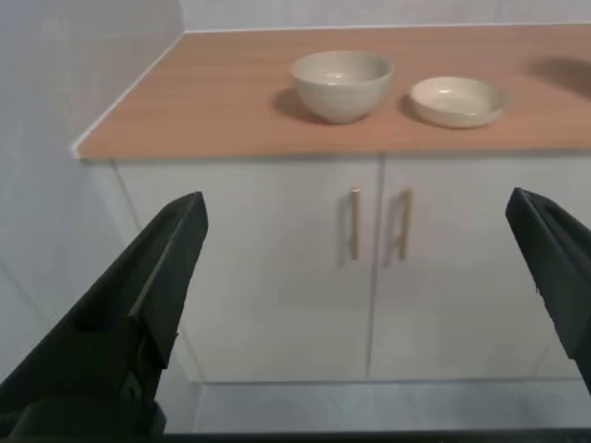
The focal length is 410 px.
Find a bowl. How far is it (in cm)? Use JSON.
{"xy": [343, 94], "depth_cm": 51.3}
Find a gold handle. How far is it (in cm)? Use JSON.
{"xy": [407, 193], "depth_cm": 59.6}
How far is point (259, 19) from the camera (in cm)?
95.9
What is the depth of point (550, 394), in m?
1.03
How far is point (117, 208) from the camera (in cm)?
60.9
